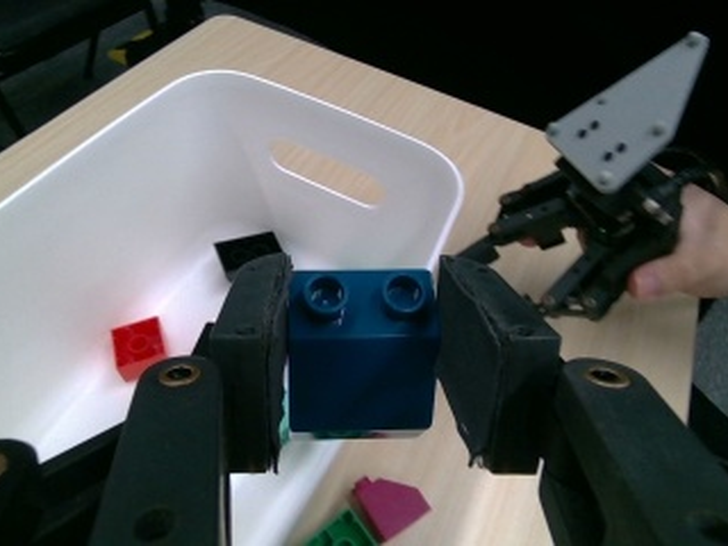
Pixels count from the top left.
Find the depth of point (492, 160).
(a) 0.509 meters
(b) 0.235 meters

(a) 0.509 meters

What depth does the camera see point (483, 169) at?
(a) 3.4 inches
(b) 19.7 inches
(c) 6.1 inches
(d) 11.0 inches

(b) 19.7 inches

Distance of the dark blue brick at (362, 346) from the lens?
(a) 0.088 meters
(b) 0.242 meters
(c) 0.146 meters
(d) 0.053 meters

(a) 0.088 meters

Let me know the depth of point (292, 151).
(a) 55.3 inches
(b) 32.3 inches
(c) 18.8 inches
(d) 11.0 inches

(c) 18.8 inches

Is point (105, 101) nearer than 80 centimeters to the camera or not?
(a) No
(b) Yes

(b) Yes

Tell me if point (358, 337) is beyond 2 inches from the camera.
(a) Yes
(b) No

(a) Yes

